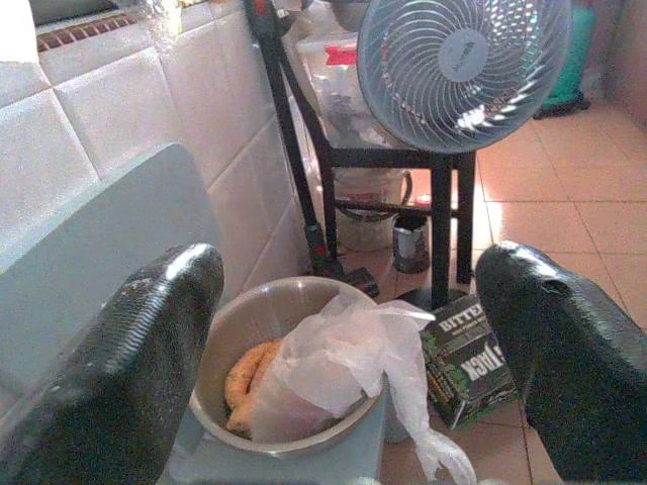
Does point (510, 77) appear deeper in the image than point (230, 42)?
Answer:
No
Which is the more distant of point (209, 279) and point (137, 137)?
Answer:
Point (137, 137)
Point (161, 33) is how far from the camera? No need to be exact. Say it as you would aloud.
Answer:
Fifty-six centimetres
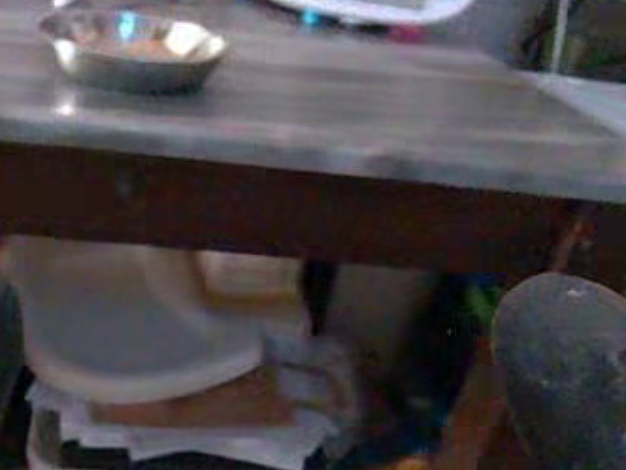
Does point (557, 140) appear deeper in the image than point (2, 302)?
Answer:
Yes
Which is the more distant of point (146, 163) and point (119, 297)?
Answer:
Point (119, 297)
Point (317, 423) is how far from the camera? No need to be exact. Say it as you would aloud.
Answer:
Ninety-three centimetres
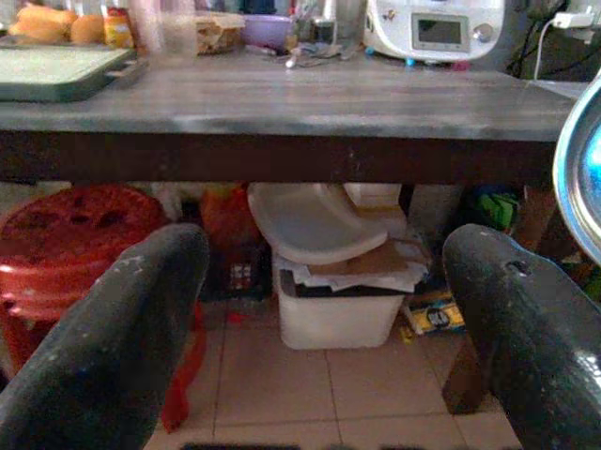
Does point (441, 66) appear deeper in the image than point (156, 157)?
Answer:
Yes
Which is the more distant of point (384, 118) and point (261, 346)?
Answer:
Point (261, 346)
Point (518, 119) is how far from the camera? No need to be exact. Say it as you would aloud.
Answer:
Fifty-one centimetres
